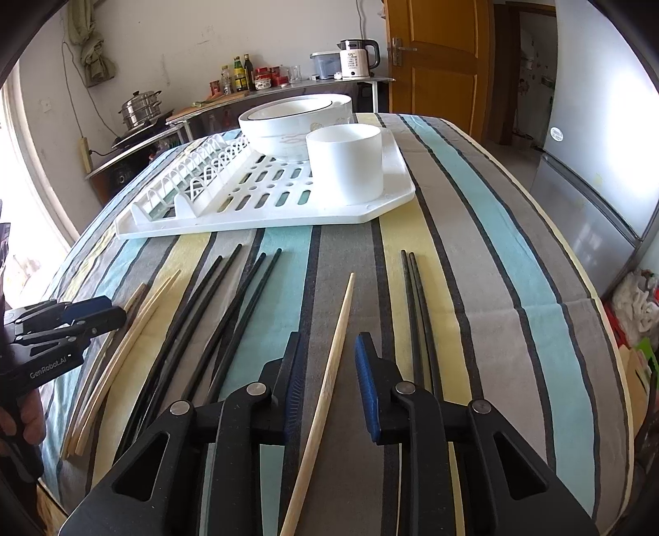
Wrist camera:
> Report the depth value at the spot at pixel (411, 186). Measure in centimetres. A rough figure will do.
22 centimetres or so.
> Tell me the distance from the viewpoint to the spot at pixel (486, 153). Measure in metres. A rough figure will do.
Estimated at 0.33 metres.
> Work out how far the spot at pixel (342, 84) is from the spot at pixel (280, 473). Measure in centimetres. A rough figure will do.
That's roughly 172 centimetres.
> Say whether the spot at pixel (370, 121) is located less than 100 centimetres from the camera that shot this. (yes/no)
yes
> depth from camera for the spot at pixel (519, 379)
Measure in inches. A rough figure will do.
Its depth is about 5 inches.
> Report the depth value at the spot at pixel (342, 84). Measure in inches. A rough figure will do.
Its depth is about 49 inches.
